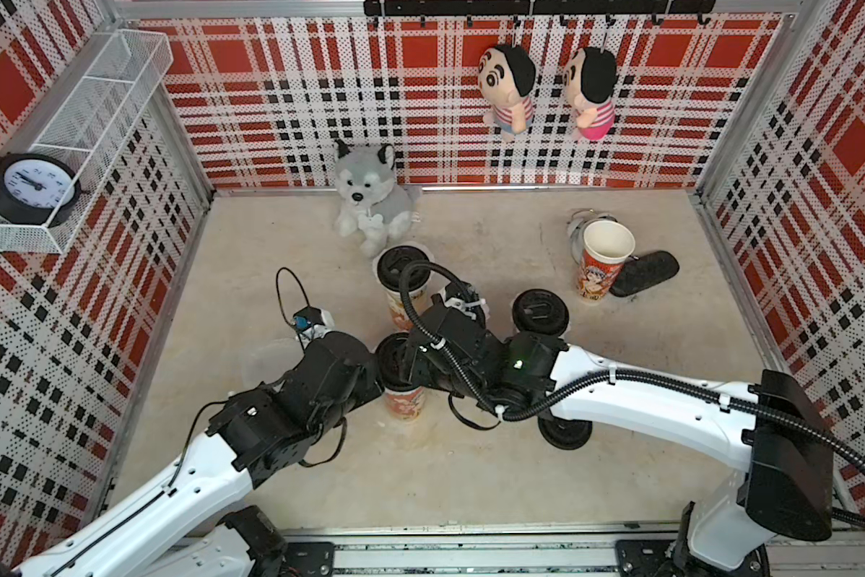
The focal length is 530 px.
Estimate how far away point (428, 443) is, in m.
0.865
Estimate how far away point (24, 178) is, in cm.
64.8
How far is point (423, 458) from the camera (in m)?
0.856
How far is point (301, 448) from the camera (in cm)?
53.5
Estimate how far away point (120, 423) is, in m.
0.942
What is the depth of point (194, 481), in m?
0.480
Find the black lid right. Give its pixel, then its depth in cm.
(544, 306), 82.3 cm
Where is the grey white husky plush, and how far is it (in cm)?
(376, 205), 105.0 cm
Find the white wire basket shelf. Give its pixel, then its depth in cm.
(57, 186), 67.6 cm
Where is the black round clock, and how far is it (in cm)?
(32, 189), 65.2 cm
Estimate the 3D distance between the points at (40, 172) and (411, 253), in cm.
52.5
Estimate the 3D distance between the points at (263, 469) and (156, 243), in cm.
72.9
